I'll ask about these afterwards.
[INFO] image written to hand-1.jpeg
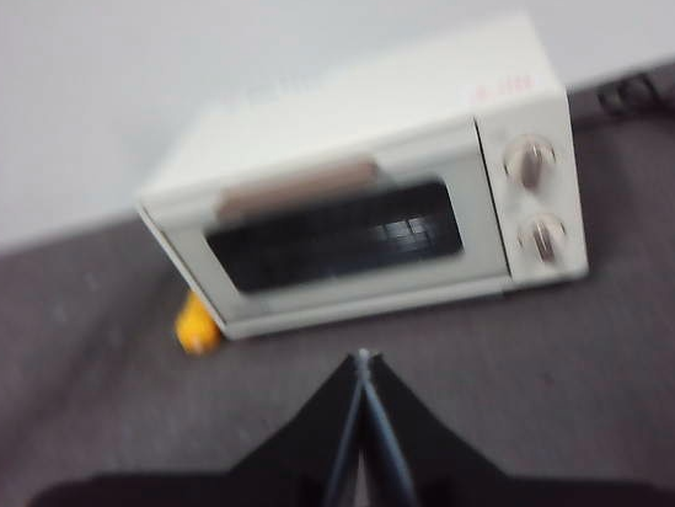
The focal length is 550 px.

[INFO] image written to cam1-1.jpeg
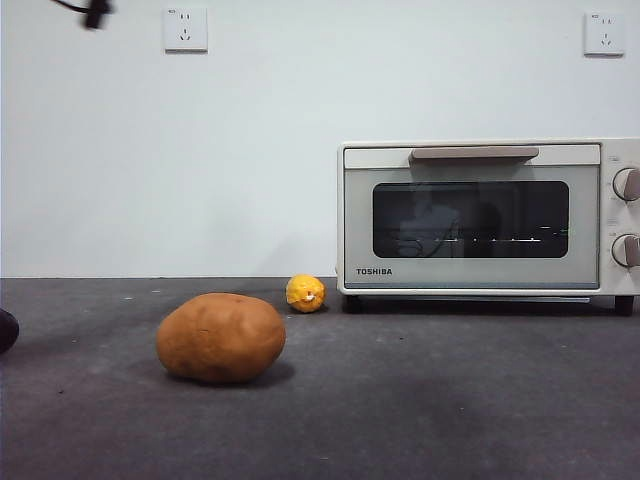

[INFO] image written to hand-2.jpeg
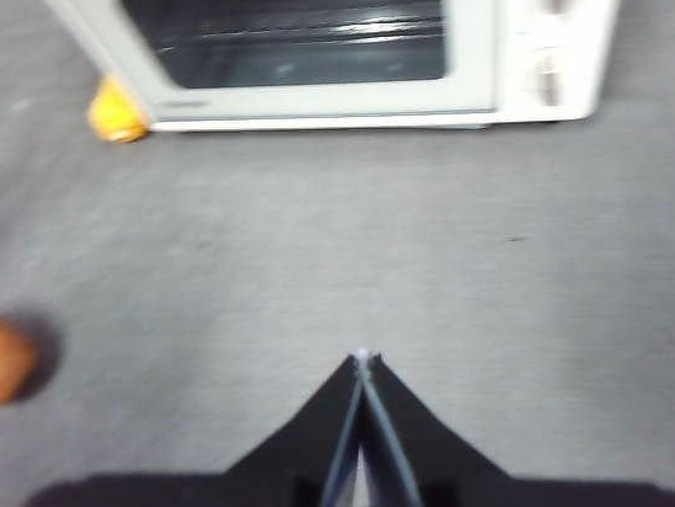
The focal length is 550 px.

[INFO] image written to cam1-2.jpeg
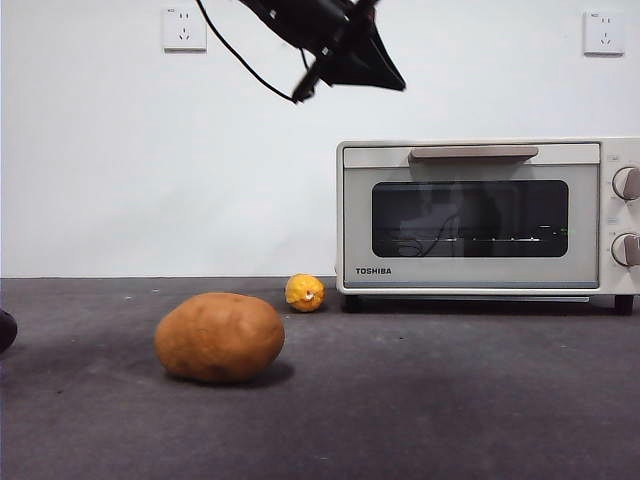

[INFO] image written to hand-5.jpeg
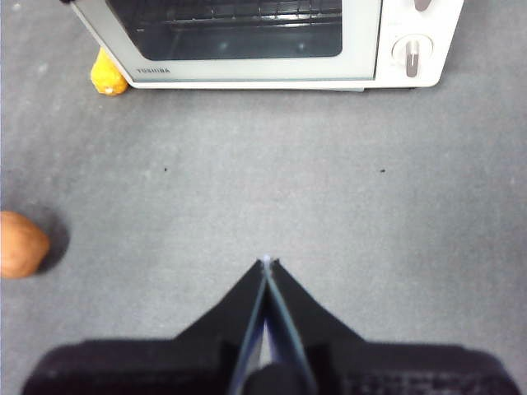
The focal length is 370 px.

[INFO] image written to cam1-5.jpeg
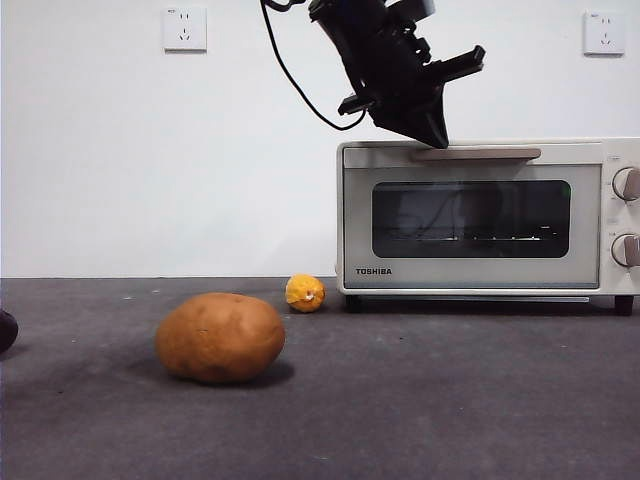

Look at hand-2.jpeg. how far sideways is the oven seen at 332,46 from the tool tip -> Left: 2.3 centimetres
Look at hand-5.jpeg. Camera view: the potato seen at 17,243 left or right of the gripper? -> Left
